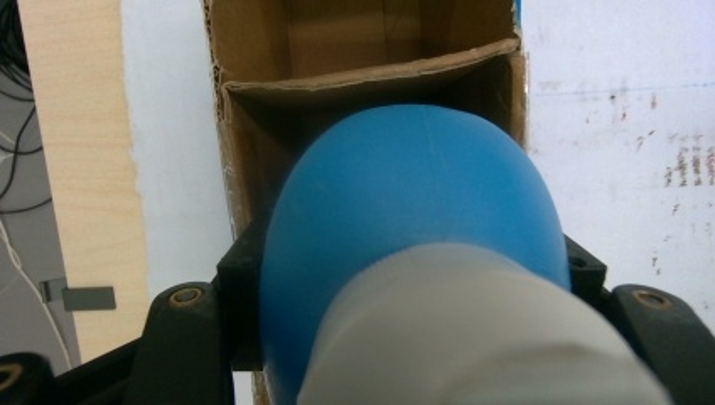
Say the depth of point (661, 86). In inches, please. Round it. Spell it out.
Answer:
Eleven inches.
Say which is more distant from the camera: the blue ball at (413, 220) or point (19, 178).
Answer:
Point (19, 178).
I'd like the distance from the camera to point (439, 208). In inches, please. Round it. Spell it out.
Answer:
Three inches.
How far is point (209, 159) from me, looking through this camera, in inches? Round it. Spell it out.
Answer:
Eleven inches.
